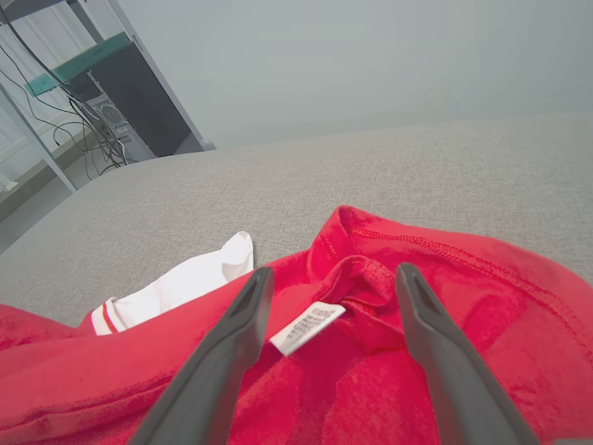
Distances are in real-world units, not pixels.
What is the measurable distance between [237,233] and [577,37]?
56.0 centimetres

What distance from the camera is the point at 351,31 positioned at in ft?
1.79

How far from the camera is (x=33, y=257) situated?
0.40 meters

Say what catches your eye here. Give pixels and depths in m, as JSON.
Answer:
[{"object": "label", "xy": [306, 327], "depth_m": 0.124}, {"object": "garment", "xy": [492, 322], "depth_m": 0.126}]

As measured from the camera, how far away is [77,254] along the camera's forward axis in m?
0.35

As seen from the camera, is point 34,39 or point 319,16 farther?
point 34,39

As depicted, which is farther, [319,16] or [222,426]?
[319,16]

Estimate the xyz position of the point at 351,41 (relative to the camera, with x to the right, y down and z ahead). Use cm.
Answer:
(9.9, -32.1, 55.7)

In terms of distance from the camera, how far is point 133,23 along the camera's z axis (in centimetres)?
72.1

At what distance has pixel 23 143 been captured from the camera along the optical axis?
226.8 centimetres

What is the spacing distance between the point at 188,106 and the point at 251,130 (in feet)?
0.58

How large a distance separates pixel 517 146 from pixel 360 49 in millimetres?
416

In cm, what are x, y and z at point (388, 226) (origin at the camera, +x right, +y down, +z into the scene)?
(5.6, 0.2, 18.0)

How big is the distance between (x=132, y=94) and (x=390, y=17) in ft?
4.48

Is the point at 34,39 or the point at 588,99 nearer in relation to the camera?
the point at 588,99

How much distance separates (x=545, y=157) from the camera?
0.685 feet

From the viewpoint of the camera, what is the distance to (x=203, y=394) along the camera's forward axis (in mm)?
63

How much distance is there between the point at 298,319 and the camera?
130mm
